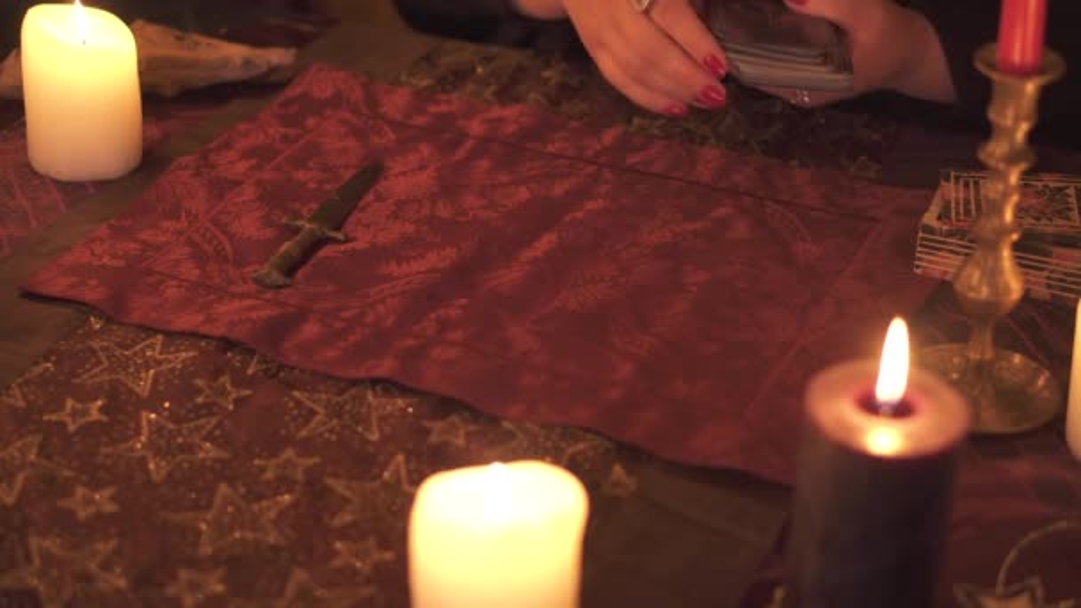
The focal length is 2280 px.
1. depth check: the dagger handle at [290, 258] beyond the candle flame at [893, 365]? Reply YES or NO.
YES.
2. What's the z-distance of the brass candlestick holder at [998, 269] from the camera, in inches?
43.5in.
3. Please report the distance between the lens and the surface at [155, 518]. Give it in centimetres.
109.2cm.
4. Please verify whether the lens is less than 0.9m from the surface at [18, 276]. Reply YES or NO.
NO.
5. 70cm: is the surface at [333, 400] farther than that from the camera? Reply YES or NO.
YES.
